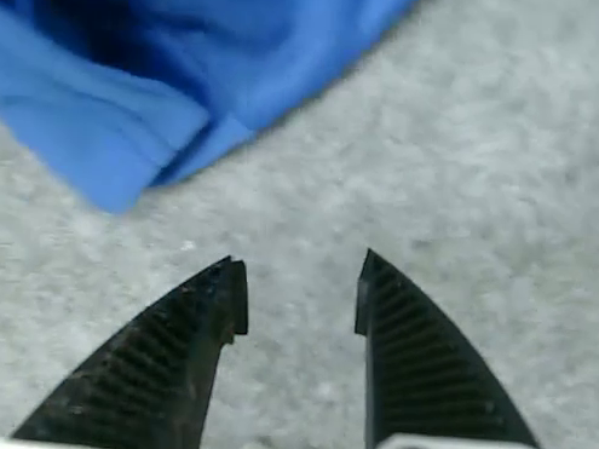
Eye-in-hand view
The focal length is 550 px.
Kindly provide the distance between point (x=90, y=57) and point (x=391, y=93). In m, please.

around 0.079 m

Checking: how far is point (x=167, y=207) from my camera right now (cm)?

around 16.0 cm

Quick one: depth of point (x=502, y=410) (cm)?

around 8.9 cm

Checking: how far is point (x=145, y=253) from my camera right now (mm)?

around 167 mm

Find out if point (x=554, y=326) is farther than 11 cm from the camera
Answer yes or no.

yes

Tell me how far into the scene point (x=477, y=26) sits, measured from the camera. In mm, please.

around 138 mm

